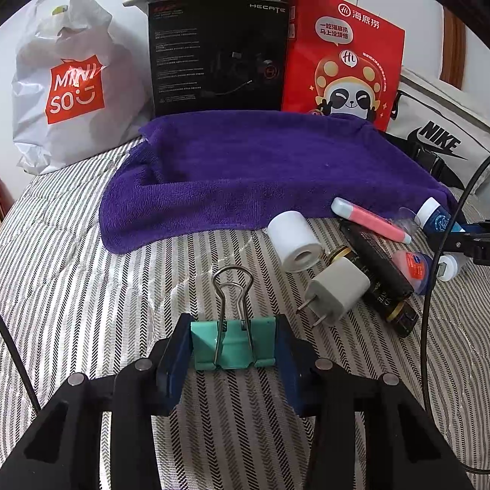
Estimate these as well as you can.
(1) Toward the pink tube at pixel x=372, y=220 in the image: is the striped bed cover at pixel x=84, y=301 moved up or down?
Solution: up
(2) Where the white roll at pixel x=294, y=241 currently is, that's where the white plug adapter at pixel x=335, y=292 should go; what's the move in the camera's left/right, up/down and forward/back directions? (Unit: inches) Use signs: + is right and down and forward.
Solution: [-0.6, -1.1, 0.9]
(3) Tell me whether the teal binder clip has to head closer to the camera or farther from the camera to reach the pink tube at pixel x=372, y=220.
Solution: farther
